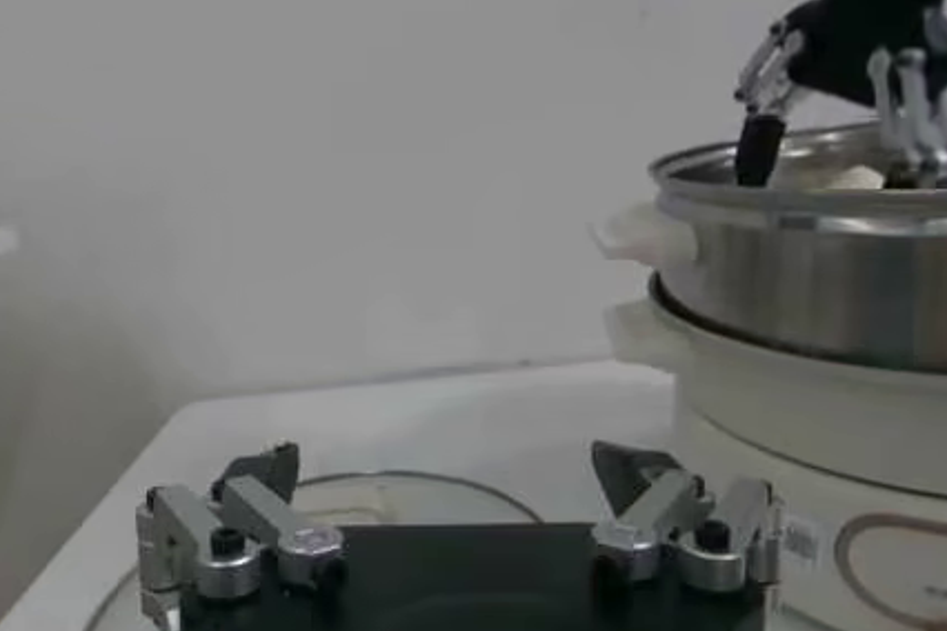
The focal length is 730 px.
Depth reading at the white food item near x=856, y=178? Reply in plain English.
The depth is 0.457 m.

